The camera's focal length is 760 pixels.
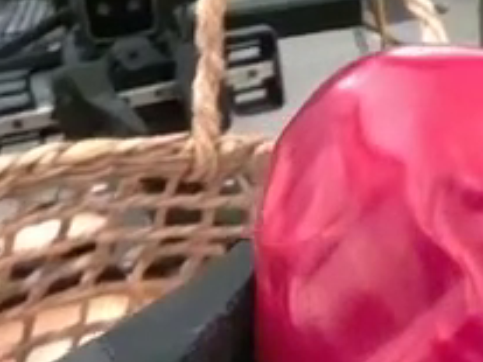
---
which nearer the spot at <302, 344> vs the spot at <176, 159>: spot at <302, 344>
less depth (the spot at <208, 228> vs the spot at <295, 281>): spot at <295, 281>
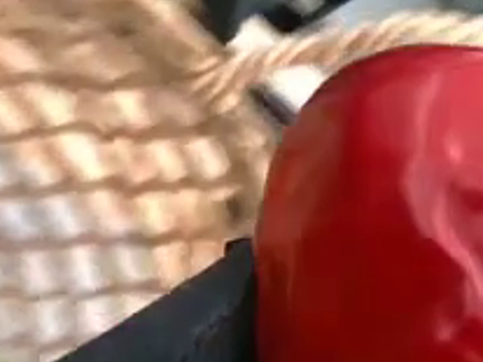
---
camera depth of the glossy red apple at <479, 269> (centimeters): 7.9
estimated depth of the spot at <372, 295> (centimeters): 8.3
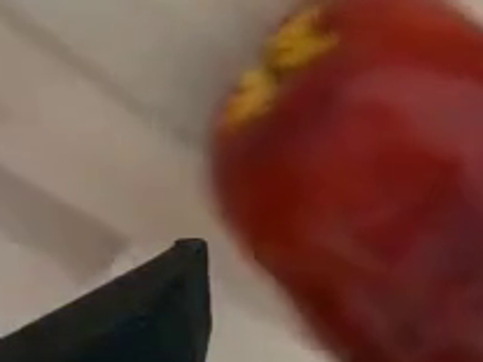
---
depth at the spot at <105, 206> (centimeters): 17.8
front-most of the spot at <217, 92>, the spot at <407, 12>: spot at <407, 12>
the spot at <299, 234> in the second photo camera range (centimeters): 8.9
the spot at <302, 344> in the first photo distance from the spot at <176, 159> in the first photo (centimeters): 30.4
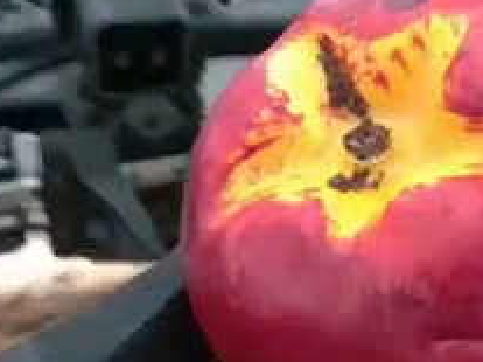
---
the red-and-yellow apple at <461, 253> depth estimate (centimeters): 7.1
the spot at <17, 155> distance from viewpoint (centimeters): 37.4
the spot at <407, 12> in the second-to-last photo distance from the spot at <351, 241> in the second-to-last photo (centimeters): 4.3
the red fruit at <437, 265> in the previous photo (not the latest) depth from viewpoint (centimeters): 12.5
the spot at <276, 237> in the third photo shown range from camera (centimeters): 13.6
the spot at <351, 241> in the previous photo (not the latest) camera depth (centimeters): 12.8
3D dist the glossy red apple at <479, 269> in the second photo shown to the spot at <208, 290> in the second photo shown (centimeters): 3.1
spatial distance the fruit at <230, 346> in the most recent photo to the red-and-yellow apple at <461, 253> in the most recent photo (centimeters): 2.9
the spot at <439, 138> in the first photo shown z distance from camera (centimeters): 8.5
